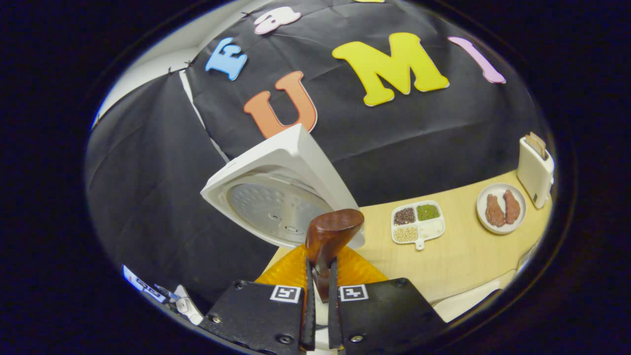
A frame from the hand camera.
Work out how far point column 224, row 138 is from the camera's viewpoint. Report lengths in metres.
0.602 m
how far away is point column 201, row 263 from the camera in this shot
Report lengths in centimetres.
63.5 cm
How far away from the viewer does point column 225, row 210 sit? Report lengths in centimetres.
23.9 cm
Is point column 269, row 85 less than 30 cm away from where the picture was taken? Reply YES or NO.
NO
